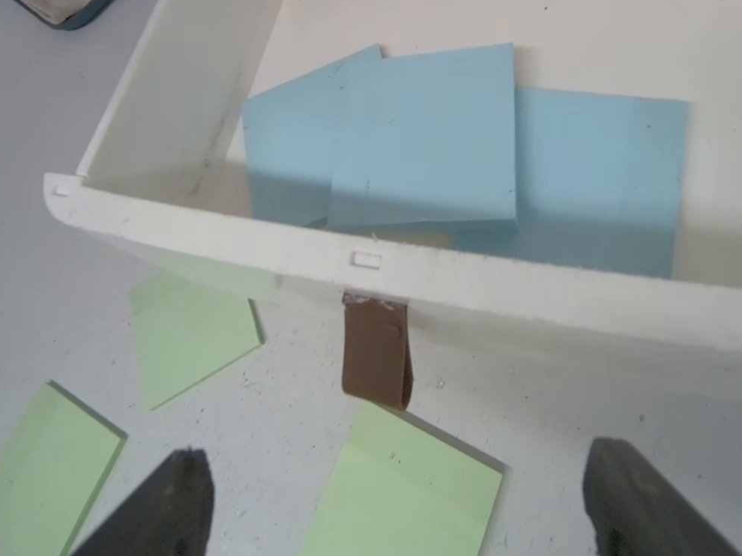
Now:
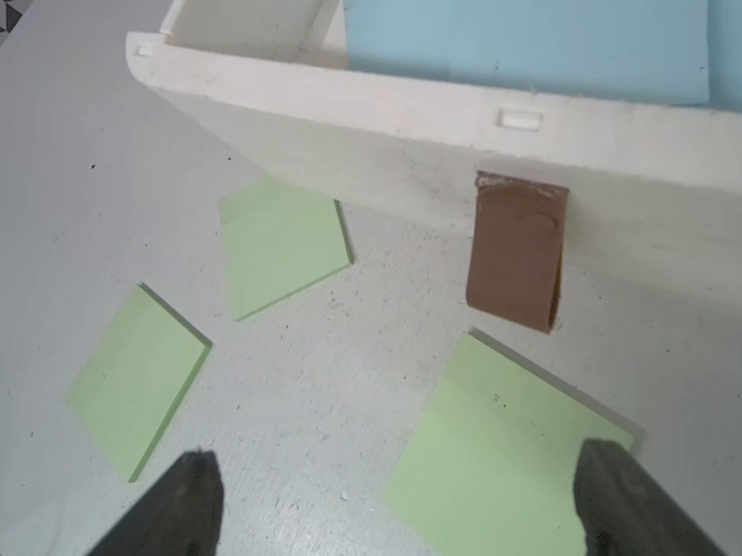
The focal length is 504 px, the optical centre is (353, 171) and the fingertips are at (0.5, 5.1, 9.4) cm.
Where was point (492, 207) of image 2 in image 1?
[355, 318]
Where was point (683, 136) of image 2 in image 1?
[470, 274]
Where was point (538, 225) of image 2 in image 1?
[388, 332]
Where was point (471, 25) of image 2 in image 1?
[349, 147]
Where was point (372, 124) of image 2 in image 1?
[260, 263]
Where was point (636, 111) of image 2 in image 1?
[440, 255]
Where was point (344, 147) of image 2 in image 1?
[238, 271]
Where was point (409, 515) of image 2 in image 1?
out of view
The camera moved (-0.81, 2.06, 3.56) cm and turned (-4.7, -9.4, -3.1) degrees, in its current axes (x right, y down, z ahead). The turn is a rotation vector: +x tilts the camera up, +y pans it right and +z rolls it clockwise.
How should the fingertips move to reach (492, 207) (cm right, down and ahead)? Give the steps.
In image 1: (355, 318)
Lens distortion: small, but non-square pixels can throw off triangulation
Depth: about 11.4 cm
Right of the camera = (x - centre x) * depth / focal length = (492 - 353) * 11.4 / 504 = 3.1 cm
Down from the camera = (y - centre y) * depth / focal length = (207 - 171) * 11.4 / 504 = 0.8 cm
From the fingertips = (right, down, depth) - fingertips = (3.1, 0.8, 11.4) - (0.5, 5.1, 9.4) = (2.6, -4.3, 2.0) cm
Would closing now pinch that exact spot? no
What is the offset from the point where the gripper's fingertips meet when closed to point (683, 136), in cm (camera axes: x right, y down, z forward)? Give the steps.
In image 1: (470, 274)
Lens distortion: small
Corrected for the turn = (470, 274) rotated by (4.7, 9.4, 3.1) degrees = (554, 244)
Parallax in x = 554 - 683 = -129 px
Pixels from centre = 554 - 353 = 201 px
Depth = (focal length * move right - pixels from centre * move ahead) / parallax = (504 * (-0.81) - 201 * 3.56) / (-129) = (-408.24 - 715.56) / (-129) = -1123.8 / (-129) = 8.7 cm
Right of the camera = (x - centre x) * depth / focal length = (683 - 353) * 8.7 / 504 = 5.7 cm
Down from the camera = (y - centre y) * depth / focal length = (136 - 171) * 8.7 / 504 = -0.6 cm
From the fingertips = (right, down, depth) - fingertips = (5.7, -0.6, 8.7) - (0.5, 5.1, 9.4) = (5.2, -5.7, -0.7) cm
Would closing now pinch that exact spot? no
